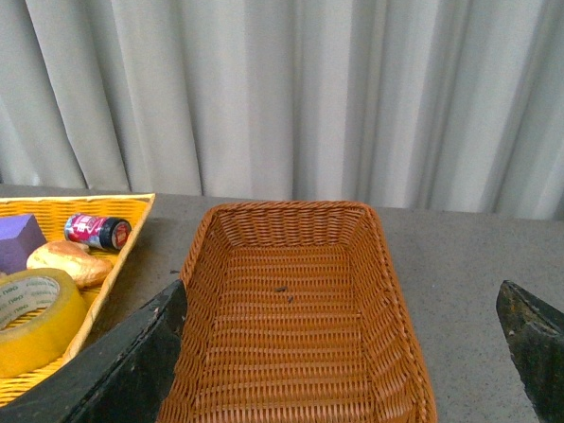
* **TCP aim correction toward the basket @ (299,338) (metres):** left by 0.013, down by 0.263
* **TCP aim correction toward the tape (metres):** left by 0.275, down by 0.231
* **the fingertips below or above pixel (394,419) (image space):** above
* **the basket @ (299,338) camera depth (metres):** 0.413
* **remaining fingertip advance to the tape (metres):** 0.170
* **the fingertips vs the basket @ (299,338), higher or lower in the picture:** higher
